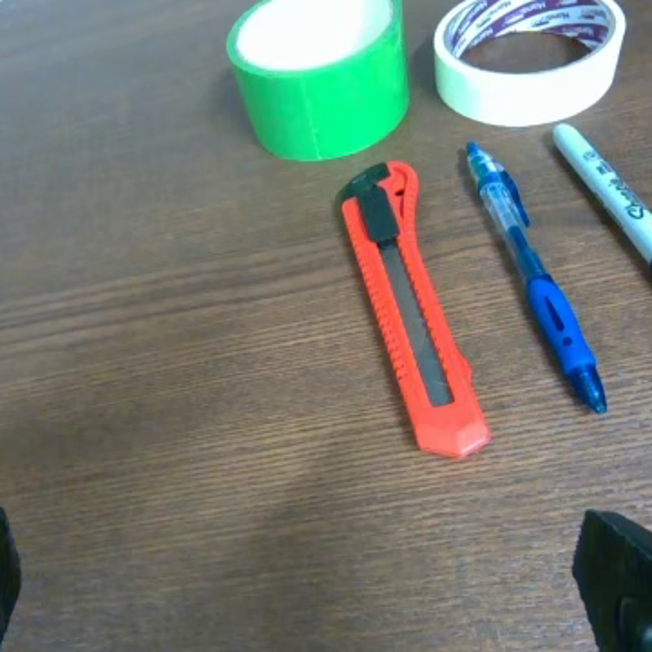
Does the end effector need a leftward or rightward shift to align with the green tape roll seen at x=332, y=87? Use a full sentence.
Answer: To center on the green tape roll seen at x=332, y=87, the arm must translate right.
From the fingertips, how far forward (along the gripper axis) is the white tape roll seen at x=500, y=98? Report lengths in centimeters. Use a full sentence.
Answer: The white tape roll seen at x=500, y=98 lies ahead of the gripper tips, along the gripper axis, by 23.3 centimeters.
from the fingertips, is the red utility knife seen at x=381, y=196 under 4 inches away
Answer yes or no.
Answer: No
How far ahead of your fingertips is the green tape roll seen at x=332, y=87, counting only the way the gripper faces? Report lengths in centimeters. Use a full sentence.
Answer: Ignoring sideways offset, the green tape roll seen at x=332, y=87 is ahead of the fingertips along the approach axis by 22.4 centimeters.
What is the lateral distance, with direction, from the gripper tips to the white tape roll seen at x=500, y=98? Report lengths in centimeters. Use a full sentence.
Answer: Taken left-right from the claw, the white tape roll seen at x=500, y=98 is located 9.5 centimeters to the right.
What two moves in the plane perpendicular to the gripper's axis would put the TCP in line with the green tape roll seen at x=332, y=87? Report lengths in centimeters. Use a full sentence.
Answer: In the gripper's frame, pointing the fingers straight at the green tape roll seen at x=332, y=87 calls for a shift of 1.3 centimeters to the right and 5.8 centimeters up.
